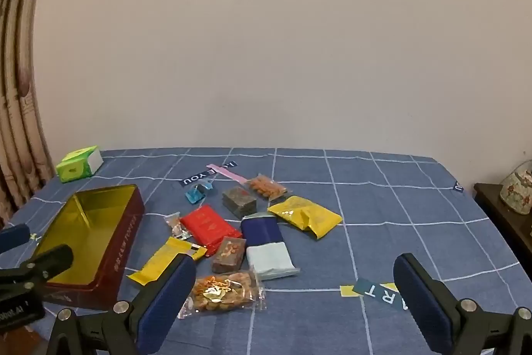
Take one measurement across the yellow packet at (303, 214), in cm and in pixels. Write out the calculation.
True size ≈ 9.5 cm
Opposite edges: (280, 203), (332, 228)
Size in the image = √((332 - 280)² + (228 - 203)²) = 58 px
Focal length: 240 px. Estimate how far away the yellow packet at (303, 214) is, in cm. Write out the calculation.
Distance from the camera = focal length · true size / size in the image = 240 · 9.5 / 58 = 39.3 cm
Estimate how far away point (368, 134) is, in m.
0.597
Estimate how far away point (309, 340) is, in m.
0.208
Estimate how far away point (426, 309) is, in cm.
6.9
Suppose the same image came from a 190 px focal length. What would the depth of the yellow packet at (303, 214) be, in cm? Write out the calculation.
Distance from the camera = focal length · true size / size in the image = 190 · 9.5 / 58 = 31.1 cm
